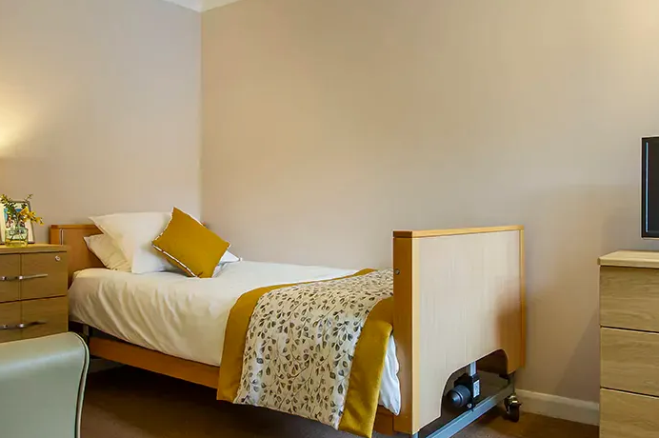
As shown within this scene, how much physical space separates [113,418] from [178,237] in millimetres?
1022

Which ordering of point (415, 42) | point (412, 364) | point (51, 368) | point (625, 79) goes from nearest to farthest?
point (51, 368) < point (412, 364) < point (625, 79) < point (415, 42)

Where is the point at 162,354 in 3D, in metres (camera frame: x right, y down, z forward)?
(-0.78, 0.63, 2.70)

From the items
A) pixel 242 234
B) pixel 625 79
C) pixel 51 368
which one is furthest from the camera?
pixel 242 234

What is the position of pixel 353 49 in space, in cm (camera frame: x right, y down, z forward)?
(14, -101, 344)

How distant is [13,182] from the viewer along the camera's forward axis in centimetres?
321

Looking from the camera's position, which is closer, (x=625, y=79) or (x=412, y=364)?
(x=412, y=364)

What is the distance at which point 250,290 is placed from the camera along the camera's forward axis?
8.24 ft

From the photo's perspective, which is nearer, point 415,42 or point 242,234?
point 415,42

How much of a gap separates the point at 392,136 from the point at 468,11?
0.75 metres

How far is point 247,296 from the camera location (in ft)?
7.92

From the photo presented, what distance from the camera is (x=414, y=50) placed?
3190mm

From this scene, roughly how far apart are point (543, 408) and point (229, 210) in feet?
7.66

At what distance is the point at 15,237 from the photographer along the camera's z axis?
2.99m

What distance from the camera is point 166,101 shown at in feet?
13.2

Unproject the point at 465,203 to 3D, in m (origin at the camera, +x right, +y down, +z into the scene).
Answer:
(0.70, -0.08, 3.02)

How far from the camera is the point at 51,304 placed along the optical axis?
2.90m

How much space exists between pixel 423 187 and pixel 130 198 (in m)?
1.92

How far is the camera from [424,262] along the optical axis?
2017 millimetres

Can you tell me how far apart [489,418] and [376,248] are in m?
1.08

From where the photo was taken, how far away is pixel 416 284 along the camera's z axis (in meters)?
1.97

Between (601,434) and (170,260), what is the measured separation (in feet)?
7.45
